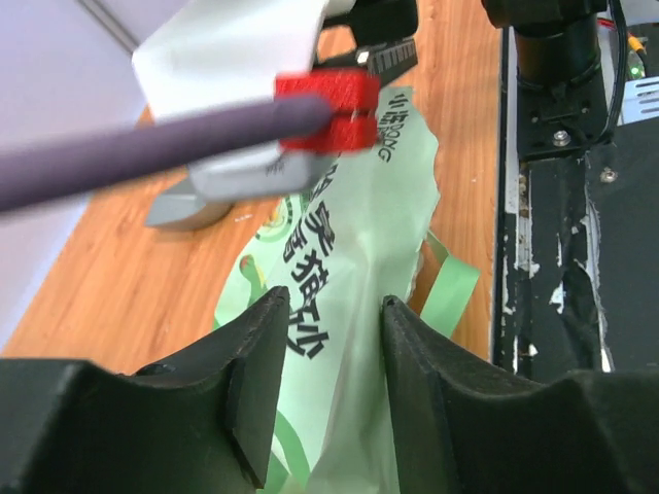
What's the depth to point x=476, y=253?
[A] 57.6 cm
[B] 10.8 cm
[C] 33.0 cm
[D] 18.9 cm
[C] 33.0 cm

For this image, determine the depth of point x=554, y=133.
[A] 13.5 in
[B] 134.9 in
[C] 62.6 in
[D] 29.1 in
[A] 13.5 in

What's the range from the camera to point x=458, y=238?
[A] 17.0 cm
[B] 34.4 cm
[B] 34.4 cm

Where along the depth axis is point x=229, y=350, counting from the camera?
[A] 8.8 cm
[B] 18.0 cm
[A] 8.8 cm

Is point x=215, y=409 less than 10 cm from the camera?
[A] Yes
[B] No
[A] Yes

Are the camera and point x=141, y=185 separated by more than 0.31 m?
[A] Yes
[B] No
[A] Yes

